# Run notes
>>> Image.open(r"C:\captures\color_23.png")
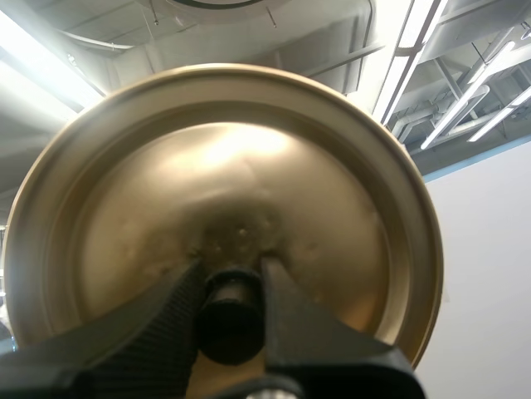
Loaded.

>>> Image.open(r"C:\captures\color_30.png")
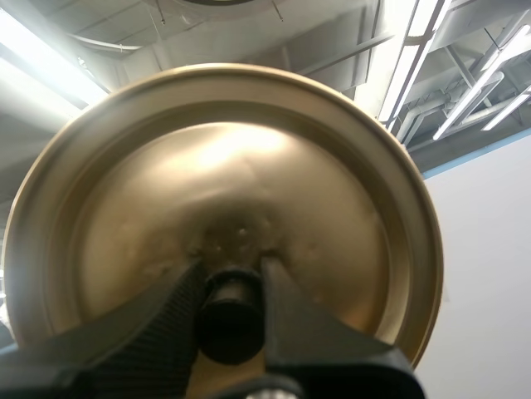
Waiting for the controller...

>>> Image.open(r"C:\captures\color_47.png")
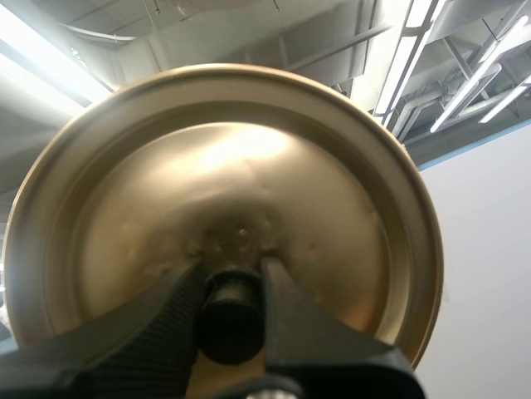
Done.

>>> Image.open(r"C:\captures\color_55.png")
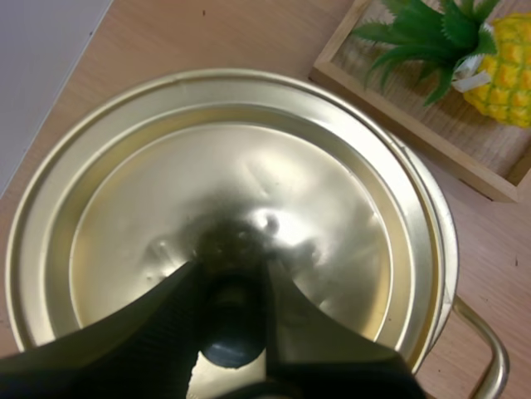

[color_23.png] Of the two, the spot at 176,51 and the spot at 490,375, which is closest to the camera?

The spot at 490,375.

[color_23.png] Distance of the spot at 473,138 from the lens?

About 496 cm.

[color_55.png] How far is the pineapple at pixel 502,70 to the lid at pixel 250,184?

About 15 cm.

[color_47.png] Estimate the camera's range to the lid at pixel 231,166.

About 14 cm.

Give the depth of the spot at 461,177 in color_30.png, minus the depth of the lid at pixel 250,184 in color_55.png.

37 cm.

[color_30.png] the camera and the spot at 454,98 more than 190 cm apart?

Yes.

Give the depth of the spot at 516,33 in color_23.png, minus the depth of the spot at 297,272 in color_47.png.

268 cm.

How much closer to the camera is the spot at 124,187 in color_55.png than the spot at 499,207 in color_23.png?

36 cm.

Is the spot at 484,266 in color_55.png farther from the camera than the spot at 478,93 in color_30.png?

No.

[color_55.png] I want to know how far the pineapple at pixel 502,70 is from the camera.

About 17 cm.

